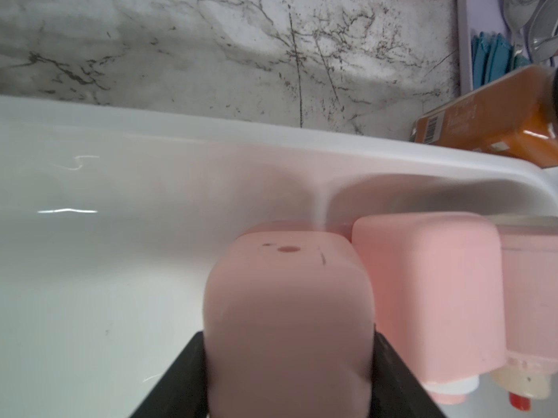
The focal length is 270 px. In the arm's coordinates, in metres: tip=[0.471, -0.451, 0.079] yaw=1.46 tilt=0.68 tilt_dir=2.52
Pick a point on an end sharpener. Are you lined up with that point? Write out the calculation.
End sharpener: at (286, 301)
Spot straight below the gripper: (283, 344)
Gap right in the picture ≈ -0.009 m
Gap up in the picture ≈ 0.021 m
Picture right, in the arm's axes = (cos(yaw), sin(yaw)) = (cos(1.46), sin(1.46)) = (0.111, 0.994)
Picture up, in the arm's axes = (-sin(yaw), cos(yaw)) = (-0.994, 0.111)
Move = gap right × picture right + gap up × picture up = -0.009 × (0.111, 0.994) + 0.021 × (-0.994, 0.111) = (-0.022, -0.007) m
Target = tip + move = (0.471, -0.451) + (-0.022, -0.007) = (0.449, -0.458) m
Length of the move = √((-0.022)² + (-0.007)²) = 0.023 m
Lined up (within 0.02 m)? 0.023 ≥ 0.02, so no
